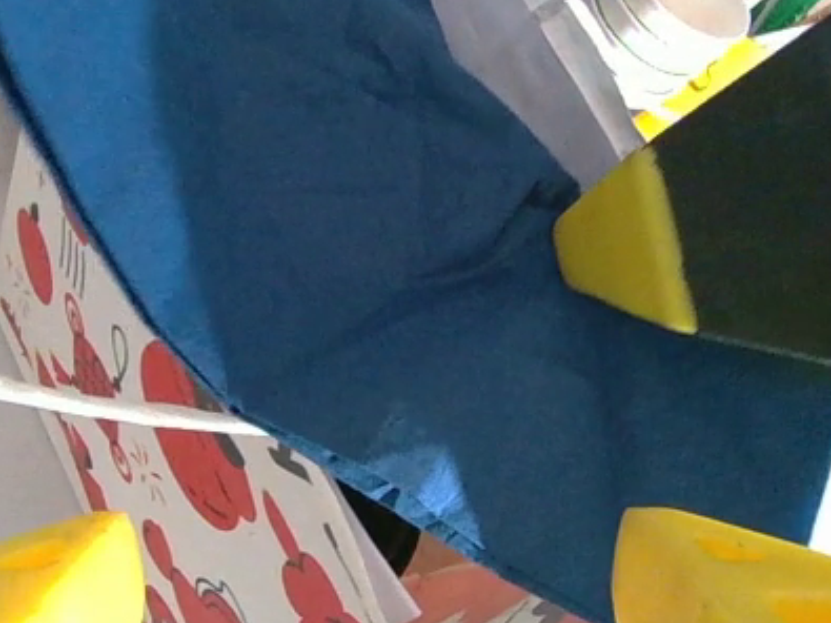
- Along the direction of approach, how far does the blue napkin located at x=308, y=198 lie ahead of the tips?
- 9.2 cm
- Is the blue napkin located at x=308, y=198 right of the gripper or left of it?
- left
